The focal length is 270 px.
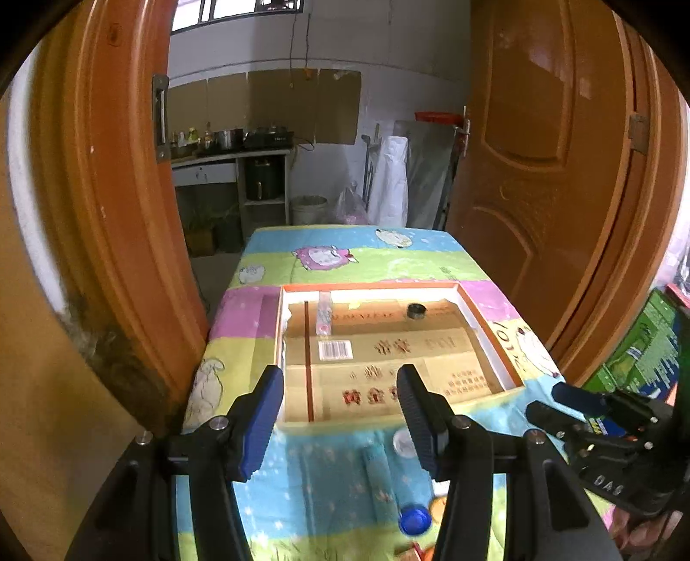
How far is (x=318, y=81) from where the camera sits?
1.68 meters

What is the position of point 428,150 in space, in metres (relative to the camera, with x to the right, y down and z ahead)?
(0.572, -0.909, 1.632)

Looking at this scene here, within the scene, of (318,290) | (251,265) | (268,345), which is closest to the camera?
(268,345)

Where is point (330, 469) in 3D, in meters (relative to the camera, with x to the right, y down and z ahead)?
(-0.014, 0.181, 0.211)

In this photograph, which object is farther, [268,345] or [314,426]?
[268,345]

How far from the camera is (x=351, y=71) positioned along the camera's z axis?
5.446 ft

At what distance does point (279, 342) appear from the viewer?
32.1cm

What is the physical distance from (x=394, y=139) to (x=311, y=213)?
0.81 metres

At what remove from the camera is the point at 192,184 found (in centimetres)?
150.2

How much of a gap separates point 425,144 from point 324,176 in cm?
87.1

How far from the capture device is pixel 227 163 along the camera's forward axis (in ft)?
4.84

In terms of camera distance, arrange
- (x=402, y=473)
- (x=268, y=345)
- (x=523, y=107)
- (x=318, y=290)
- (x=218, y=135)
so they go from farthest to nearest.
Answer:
(x=218, y=135) → (x=523, y=107) → (x=318, y=290) → (x=268, y=345) → (x=402, y=473)

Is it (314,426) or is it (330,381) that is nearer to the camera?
(314,426)

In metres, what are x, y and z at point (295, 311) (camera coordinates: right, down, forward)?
(-0.076, 0.046, 0.400)

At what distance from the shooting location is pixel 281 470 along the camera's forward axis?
8.01 inches

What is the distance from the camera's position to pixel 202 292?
1473 mm

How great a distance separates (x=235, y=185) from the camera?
5.566 ft

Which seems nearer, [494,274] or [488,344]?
[488,344]

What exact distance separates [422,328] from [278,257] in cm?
32.6

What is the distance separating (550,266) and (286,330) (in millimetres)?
718

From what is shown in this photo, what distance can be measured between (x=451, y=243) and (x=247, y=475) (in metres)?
0.71

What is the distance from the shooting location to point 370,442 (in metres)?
0.24

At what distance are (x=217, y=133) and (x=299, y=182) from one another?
825 millimetres
